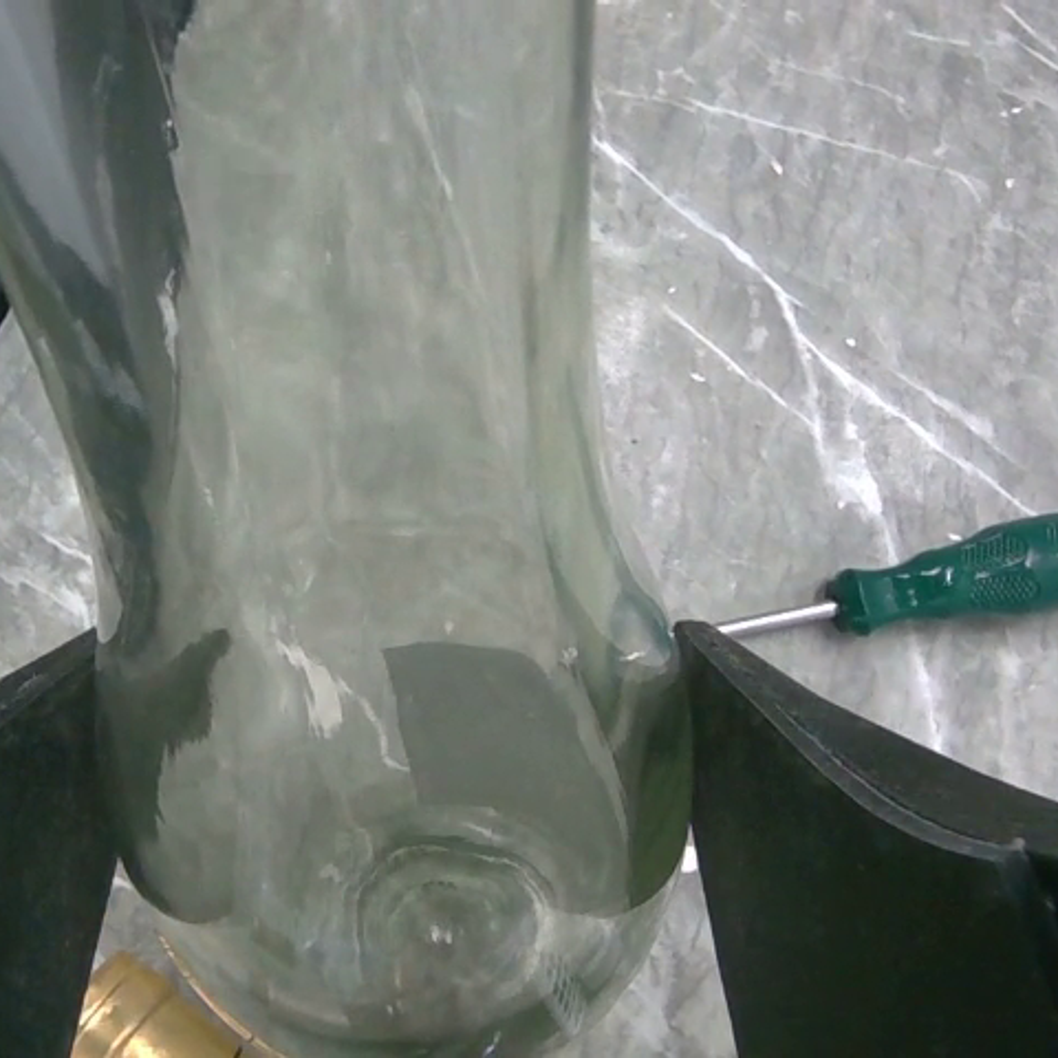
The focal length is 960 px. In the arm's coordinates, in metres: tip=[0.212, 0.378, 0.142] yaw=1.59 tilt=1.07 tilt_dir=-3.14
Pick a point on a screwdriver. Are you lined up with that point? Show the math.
Screwdriver: pixel (1043, 563)
Spot straight below the gripper: (420, 677)
Offset right in the image: about 0.172 m
Offset up in the image: about 0.030 m
Image right, in the arm's axes = (cos(yaw), sin(yaw)) = (cos(1.59), sin(1.59)) = (-0.019, 1.000)
Image up, in the arm's axes = (-sin(yaw), cos(yaw)) = (-1.000, -0.019)
Move = offset right * image right + offset up * image up = 0.172 * (-0.019, 1.000) + 0.030 * (-1.000, -0.019) = (-0.033, 0.171) m
New position = tip + move = (0.212, 0.378) + (-0.033, 0.171) = (0.179, 0.549) m
Distance to move = sqrt((-0.033)^2 + 0.171^2) = 0.174 m
Lined up (within 0.02 m)? 0.174 >= 0.02, so no
